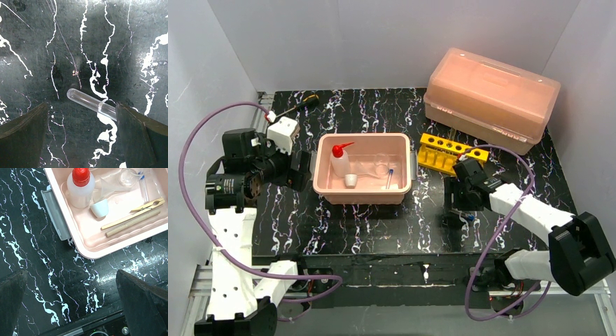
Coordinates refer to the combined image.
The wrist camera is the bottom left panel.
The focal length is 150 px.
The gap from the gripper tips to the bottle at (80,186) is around 0.213 metres.
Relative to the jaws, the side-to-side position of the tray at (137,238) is 0.114 metres to the right.
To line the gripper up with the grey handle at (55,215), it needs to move 0.031 metres to the left.
